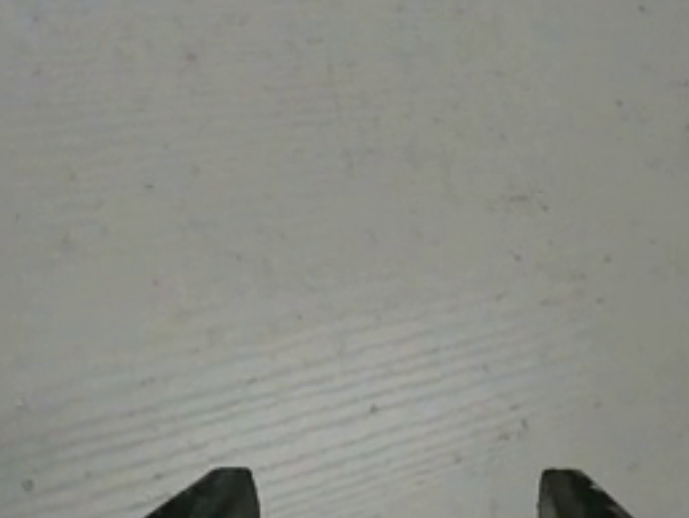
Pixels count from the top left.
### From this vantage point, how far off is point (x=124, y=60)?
0.296 metres

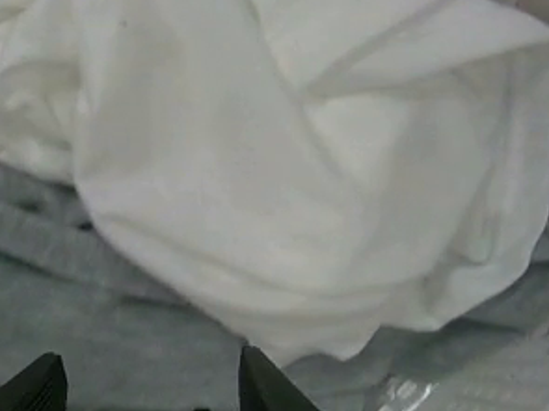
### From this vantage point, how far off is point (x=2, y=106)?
0.212 metres

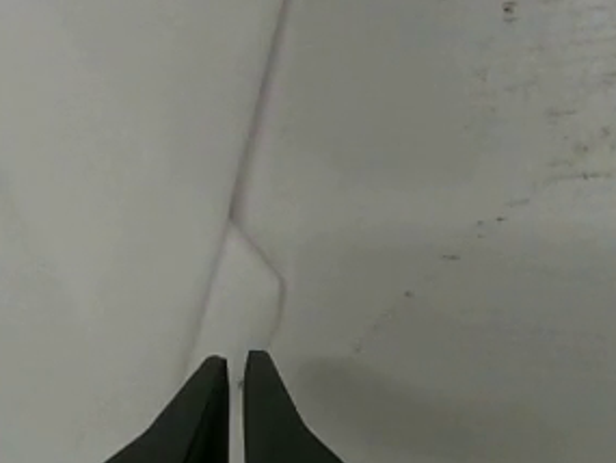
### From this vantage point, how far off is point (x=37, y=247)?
0.215 metres

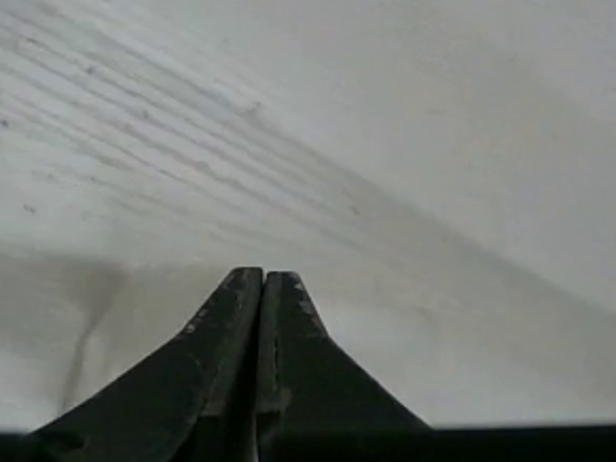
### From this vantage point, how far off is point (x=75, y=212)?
0.235 metres

